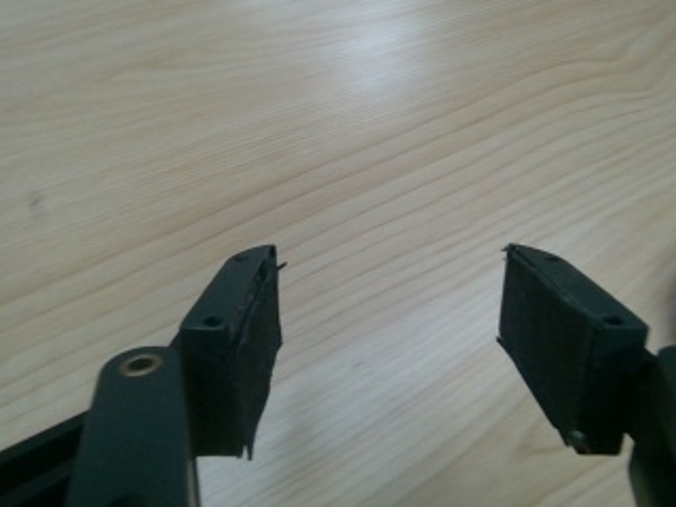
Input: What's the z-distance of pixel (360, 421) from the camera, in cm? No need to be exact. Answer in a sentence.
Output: The depth of pixel (360, 421) is 14 cm.
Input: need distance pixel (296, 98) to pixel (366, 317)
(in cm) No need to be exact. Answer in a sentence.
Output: The direct distance between pixel (296, 98) and pixel (366, 317) works out to 12 cm.
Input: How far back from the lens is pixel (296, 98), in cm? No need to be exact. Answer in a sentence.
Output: The distance from the camera to pixel (296, 98) is 22 cm.
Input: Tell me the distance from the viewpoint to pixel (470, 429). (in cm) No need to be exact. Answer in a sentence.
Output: Seen from the camera, pixel (470, 429) lies at a depth of 14 cm.
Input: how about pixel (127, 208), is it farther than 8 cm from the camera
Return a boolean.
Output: true
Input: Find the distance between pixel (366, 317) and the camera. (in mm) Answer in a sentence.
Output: The camera sees pixel (366, 317) at a depth of 162 mm.
